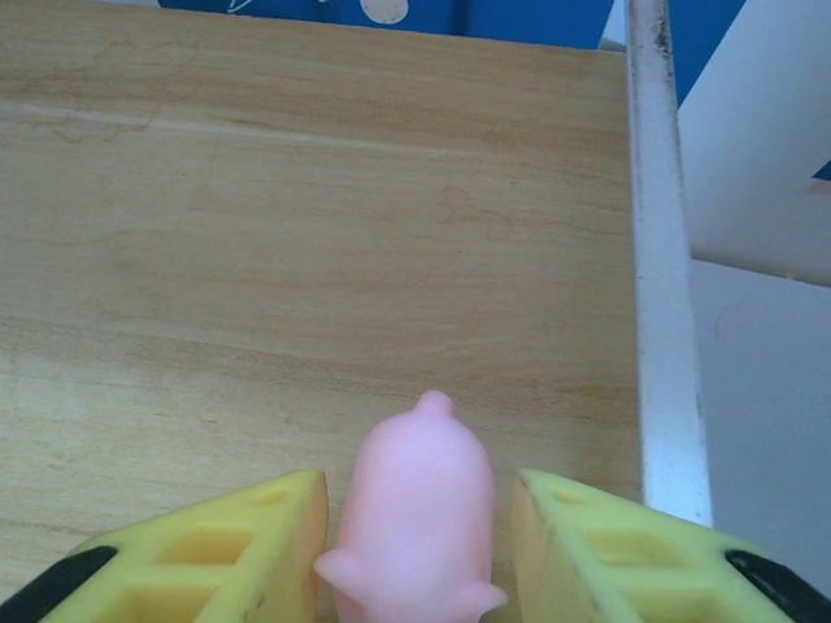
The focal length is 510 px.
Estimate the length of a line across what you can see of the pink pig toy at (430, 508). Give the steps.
Physical span: about 2.7 cm
Edge pixels: (341, 519), (493, 502)
Span in pixels = sqrt((493 - 341)^2 + (519 - 502)^2) = 153 px
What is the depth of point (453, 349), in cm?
12.8
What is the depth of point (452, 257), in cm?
13.9
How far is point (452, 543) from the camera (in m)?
0.08
